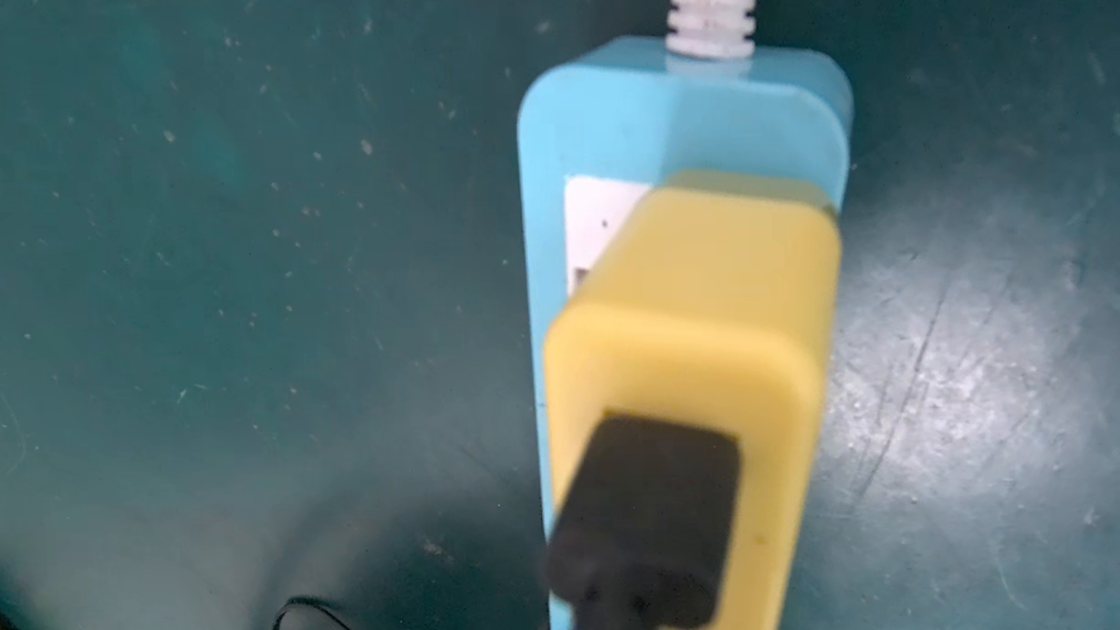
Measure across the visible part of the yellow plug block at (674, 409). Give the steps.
Actual size ≈ 2.8 cm
Opposite edges: (546, 395), (819, 426)
Size in pixels = sqrt((819 - 546)^2 + (426 - 395)^2) = 275 px
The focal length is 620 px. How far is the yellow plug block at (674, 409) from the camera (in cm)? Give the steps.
Distance from the camera = focal length * actual size / size in pixels = 620 * 2.8 / 275 = 6.3 cm
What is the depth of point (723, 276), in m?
0.066
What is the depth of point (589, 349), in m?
0.062
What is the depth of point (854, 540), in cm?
15.5
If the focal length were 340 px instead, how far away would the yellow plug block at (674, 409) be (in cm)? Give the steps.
Distance from the camera = focal length * actual size / size in pixels = 340 * 2.8 / 275 = 3.5 cm
